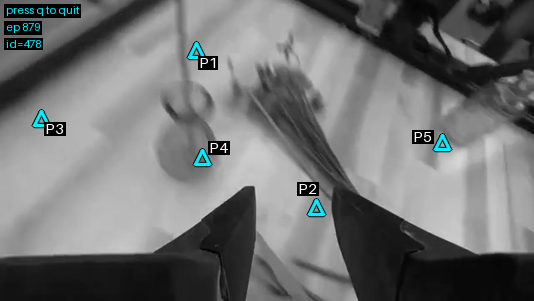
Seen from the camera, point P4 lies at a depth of 258 millimeters.
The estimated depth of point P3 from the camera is 279 millimeters.
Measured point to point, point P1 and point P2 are 271 millimeters apart.
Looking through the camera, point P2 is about 318 millimeters away.
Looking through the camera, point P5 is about 435 millimeters away.
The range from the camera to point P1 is 384 millimeters.
